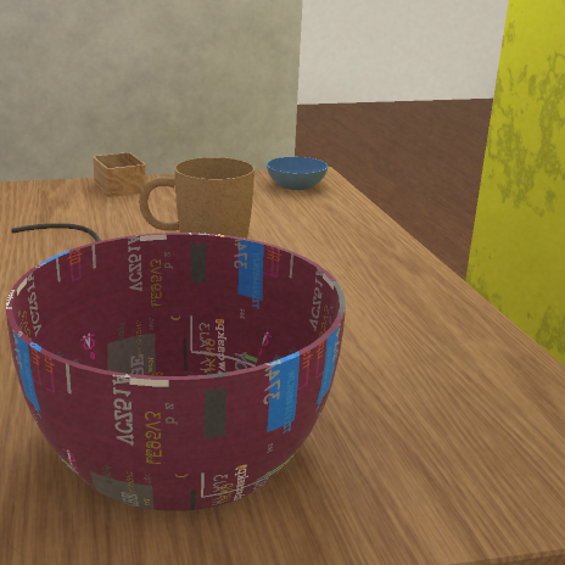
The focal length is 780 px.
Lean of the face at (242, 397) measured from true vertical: 2 deg
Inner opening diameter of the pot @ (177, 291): 20.8 cm
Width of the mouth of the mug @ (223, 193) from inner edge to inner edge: 8.4 cm
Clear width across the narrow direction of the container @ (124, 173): 5.0 cm
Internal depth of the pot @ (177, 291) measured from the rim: 10.6 cm
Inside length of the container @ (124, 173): 6.5 cm
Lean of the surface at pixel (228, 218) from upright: 5 deg
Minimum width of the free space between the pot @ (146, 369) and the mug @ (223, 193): 21.7 cm
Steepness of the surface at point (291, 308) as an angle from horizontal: 83 deg
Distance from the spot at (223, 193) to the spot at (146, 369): 26.6 cm
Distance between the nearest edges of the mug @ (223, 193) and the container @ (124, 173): 16.5 cm
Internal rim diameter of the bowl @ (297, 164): 8.3 cm
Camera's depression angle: 24 deg
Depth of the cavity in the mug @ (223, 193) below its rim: 8.3 cm
